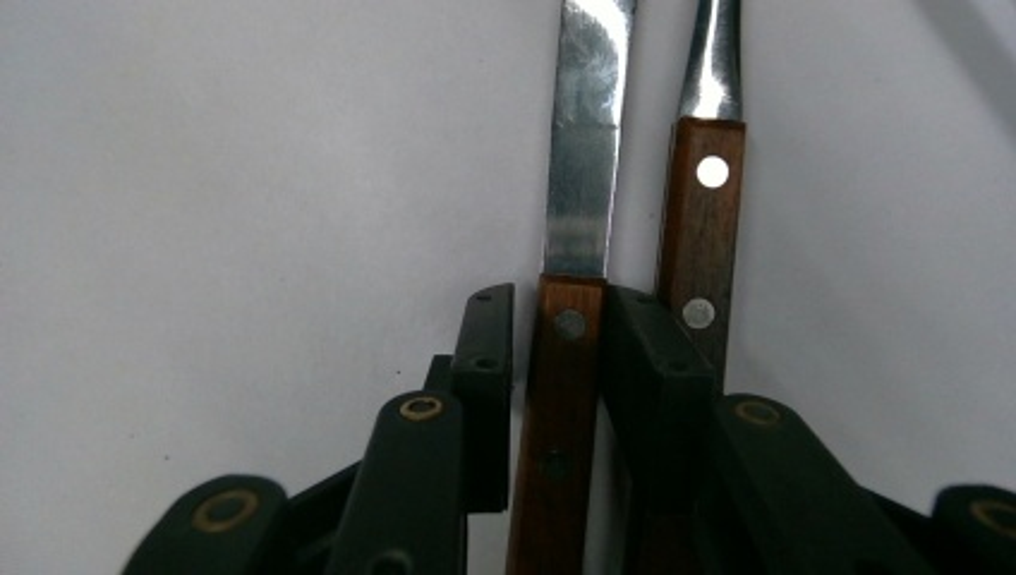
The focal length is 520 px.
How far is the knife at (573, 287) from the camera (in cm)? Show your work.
Actual span ~ 1.1 cm
Edges: (541, 284), (603, 290)
Apparent span = sqrt((603 - 541)**2 + (290 - 284)**2) = 62 px
Distance from the camera = focal length * actual span / apparent span = 520 * 1.1 / 62 = 9.2 cm
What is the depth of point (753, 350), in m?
0.11
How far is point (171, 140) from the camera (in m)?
0.11
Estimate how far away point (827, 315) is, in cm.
10.7
